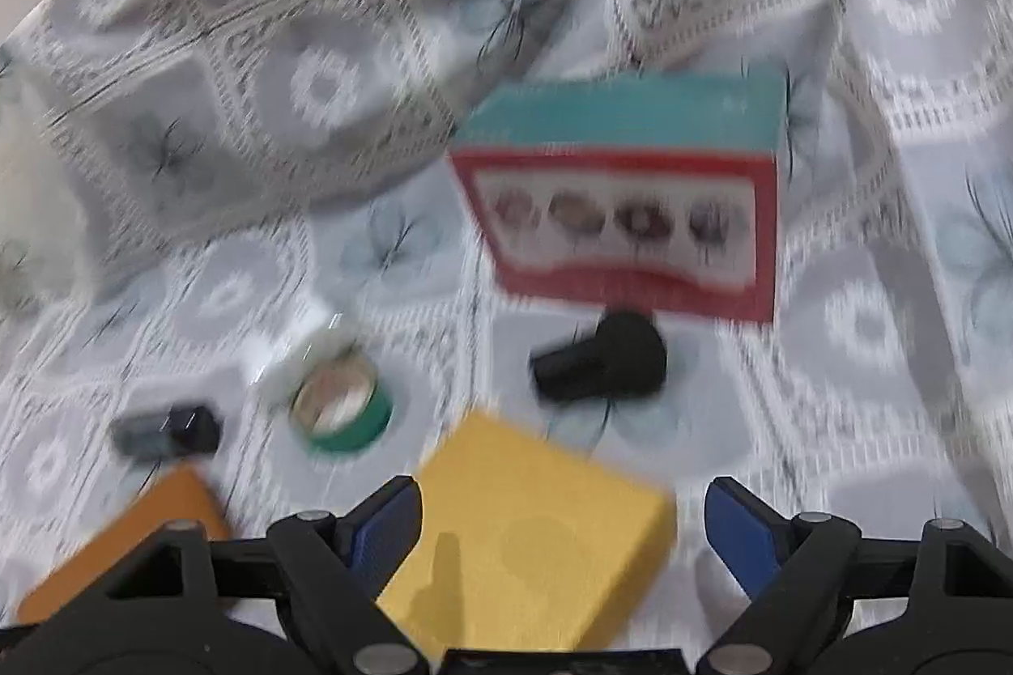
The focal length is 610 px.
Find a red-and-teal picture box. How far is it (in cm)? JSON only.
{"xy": [625, 208], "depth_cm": 24.0}
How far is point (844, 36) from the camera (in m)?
0.242
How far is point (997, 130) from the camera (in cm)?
19.3
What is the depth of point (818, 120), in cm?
27.7
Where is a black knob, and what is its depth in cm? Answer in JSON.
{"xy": [605, 362], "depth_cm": 24.3}
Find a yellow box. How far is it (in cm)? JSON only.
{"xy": [532, 548], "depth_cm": 17.8}
